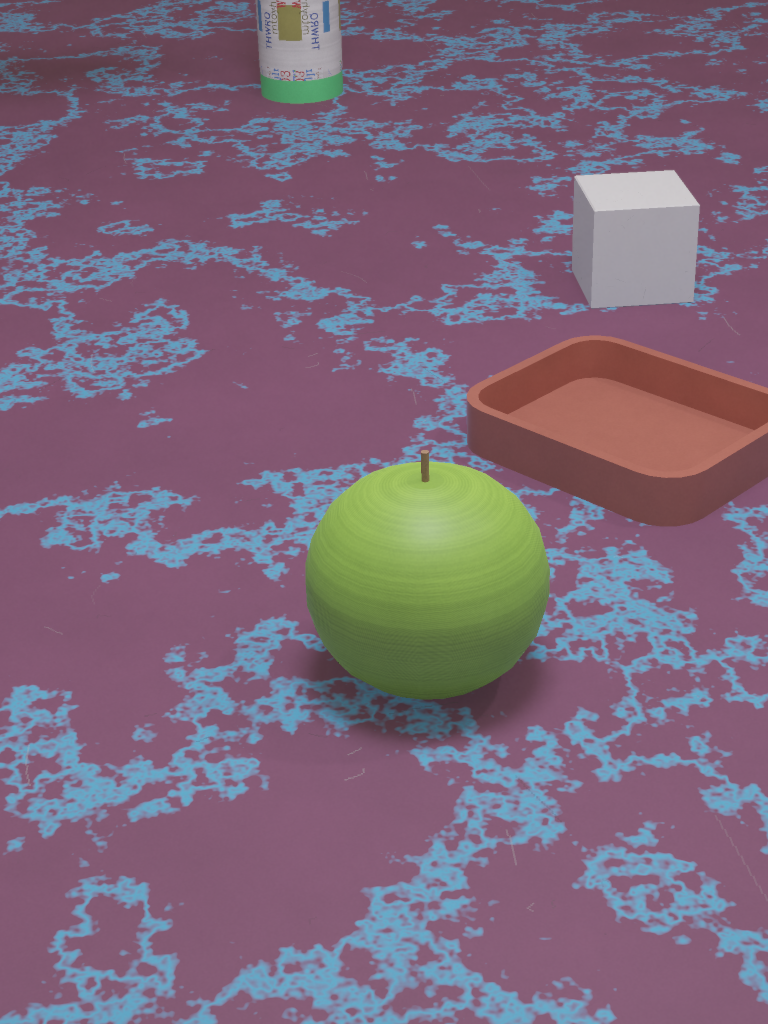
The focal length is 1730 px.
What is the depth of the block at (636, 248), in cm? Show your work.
Real size ~ 6.7 cm
Endpoints: (632, 173), (639, 305)
Size in the image = sqrt((639 - 632)**2 + (305 - 173)**2) = 132 px
Depth = focal length * real size / size in the image = 1730 * 6.7 / 132 = 87.8 cm
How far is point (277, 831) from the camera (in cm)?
50.9
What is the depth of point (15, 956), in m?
0.468
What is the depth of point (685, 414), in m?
0.731
